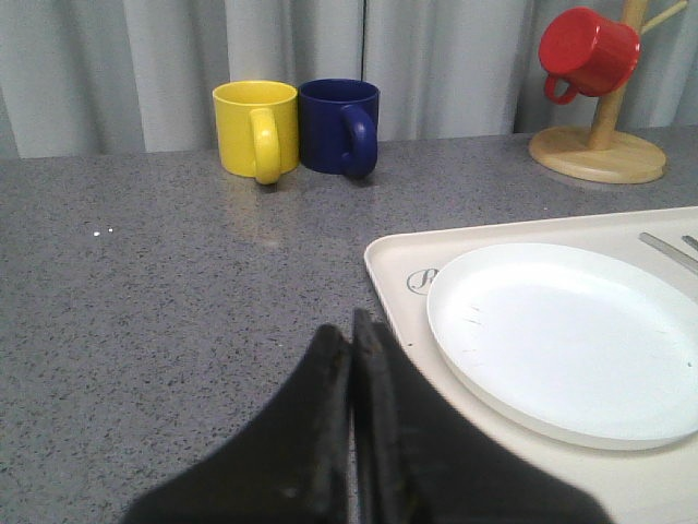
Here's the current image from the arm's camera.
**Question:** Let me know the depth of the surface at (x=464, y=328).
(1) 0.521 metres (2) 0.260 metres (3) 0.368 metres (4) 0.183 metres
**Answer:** 3

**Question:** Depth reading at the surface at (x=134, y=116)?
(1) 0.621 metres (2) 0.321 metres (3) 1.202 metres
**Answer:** 1

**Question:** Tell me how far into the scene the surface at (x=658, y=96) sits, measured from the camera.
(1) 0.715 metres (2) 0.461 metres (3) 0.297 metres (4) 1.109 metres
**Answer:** 1

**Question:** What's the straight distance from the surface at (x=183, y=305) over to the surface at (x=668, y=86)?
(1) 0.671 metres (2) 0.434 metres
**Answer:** 1

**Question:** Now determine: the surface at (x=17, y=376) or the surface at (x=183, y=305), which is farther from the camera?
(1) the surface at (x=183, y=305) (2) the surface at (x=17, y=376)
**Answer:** 1

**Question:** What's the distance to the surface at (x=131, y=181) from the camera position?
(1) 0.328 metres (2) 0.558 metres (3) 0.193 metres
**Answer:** 2

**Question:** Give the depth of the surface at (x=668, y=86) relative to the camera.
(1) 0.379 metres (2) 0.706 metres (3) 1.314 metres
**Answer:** 2

